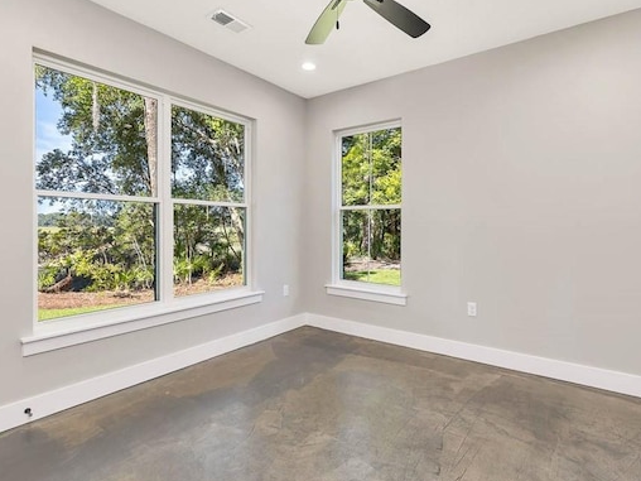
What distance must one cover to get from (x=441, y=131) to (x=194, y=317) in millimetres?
2861

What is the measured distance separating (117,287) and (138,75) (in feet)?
5.47

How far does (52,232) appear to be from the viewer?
2634mm

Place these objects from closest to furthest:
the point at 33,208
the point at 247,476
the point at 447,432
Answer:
the point at 247,476
the point at 447,432
the point at 33,208

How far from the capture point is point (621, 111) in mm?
2510

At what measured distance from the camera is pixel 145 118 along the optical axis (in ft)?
10.2

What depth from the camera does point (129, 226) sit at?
9.98 ft

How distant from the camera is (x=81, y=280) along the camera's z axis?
2775 mm

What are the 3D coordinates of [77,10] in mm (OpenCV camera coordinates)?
(-1641, -1561, 2597)

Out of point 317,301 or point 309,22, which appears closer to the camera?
point 309,22

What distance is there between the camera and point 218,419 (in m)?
2.32

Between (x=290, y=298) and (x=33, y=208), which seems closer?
(x=33, y=208)

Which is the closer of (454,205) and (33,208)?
(33,208)

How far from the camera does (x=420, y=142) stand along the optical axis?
3532 mm

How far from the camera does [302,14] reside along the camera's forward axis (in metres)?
2.67

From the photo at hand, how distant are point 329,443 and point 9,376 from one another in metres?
1.99

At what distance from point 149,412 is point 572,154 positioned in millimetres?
3589

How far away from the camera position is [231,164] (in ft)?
12.5

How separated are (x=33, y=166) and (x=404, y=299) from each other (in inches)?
124

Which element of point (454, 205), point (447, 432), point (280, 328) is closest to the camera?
point (447, 432)

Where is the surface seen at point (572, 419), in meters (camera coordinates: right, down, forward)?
(1.60, 1.14, 2.18)

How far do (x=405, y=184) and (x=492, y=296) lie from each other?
1.36 metres

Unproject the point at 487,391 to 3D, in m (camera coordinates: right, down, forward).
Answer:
(1.25, 1.13, 2.60)
